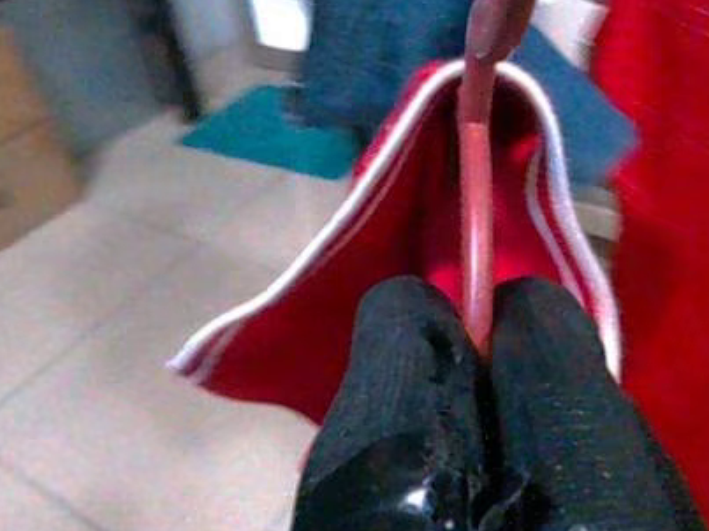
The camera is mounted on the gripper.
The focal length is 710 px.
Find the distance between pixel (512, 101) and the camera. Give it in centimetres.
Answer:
10.7
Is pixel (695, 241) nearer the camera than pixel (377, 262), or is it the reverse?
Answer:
pixel (377, 262)
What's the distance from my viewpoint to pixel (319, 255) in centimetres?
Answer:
12.3
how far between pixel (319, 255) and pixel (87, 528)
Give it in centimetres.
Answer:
106.5
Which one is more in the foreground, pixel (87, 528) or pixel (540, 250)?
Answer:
pixel (540, 250)
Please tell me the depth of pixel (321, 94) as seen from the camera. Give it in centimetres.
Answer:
62.6
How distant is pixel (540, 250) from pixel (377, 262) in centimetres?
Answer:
2.9
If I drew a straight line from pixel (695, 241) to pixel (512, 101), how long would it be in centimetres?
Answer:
56.4
